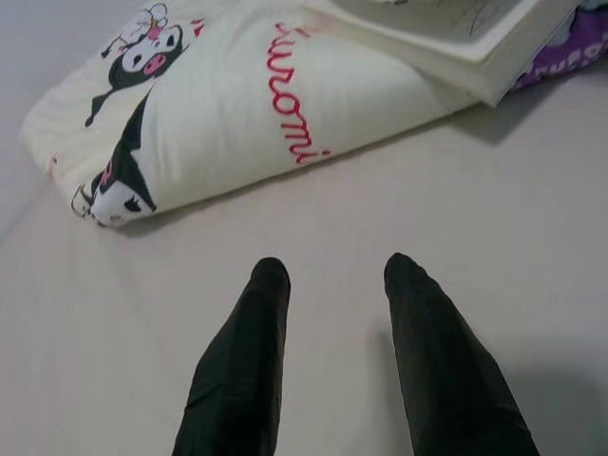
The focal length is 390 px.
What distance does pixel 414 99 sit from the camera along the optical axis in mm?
265

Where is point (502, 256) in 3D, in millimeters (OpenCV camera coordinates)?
(111, 16, 218)

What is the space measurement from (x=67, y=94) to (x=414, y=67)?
23.90 inches

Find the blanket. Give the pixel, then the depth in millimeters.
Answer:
(238,123), 306 millimeters

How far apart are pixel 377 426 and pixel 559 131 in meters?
0.205

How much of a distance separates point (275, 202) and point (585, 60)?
0.779ft

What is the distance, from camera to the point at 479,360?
68 mm

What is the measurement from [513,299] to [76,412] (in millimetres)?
352

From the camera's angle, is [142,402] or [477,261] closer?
[477,261]

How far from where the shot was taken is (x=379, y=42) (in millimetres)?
258

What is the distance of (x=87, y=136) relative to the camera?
0.538 m

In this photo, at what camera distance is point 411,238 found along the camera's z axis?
25.4 centimetres

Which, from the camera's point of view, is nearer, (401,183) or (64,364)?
(401,183)

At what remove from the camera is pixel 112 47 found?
638 millimetres

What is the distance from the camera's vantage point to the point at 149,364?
317mm

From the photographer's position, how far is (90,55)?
2.287ft

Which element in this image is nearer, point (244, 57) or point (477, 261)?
point (477, 261)

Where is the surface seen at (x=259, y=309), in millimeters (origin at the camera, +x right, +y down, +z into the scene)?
(-9, 16, 78)
